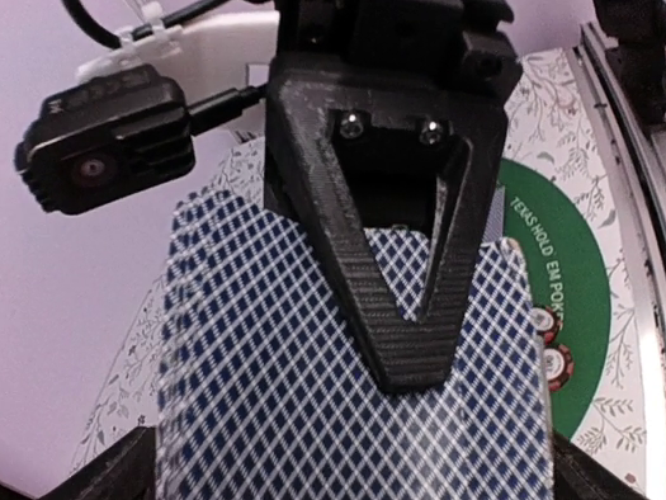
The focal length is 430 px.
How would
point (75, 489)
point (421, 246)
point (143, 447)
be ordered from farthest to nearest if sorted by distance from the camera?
point (421, 246) > point (143, 447) > point (75, 489)

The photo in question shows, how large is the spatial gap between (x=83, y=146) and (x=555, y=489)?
0.468ft

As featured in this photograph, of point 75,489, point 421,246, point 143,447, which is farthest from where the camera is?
point 421,246

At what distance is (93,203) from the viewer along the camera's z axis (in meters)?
0.124

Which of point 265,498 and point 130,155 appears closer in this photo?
point 265,498

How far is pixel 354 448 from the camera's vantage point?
78 mm

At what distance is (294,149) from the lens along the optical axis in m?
0.101

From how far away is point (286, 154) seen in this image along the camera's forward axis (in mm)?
104

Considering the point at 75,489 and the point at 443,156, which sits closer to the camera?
the point at 75,489

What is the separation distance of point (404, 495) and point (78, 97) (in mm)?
129

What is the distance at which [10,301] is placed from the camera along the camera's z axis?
0.500m

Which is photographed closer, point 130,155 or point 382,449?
point 382,449

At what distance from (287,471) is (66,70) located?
2.526 feet

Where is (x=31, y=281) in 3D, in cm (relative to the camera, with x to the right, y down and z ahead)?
(-44.5, 4.9, 53.2)

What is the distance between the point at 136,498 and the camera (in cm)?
8.1

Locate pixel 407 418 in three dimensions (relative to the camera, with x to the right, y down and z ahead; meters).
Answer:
(0.015, 0.034, 0.083)

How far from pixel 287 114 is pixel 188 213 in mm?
34

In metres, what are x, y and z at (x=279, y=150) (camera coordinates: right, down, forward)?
(-0.014, -0.025, 0.108)

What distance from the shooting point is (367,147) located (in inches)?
4.30

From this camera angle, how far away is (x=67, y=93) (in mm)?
103

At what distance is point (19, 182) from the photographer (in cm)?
52.6

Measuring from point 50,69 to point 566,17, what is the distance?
85.9cm

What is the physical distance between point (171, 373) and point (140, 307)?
27.19 inches
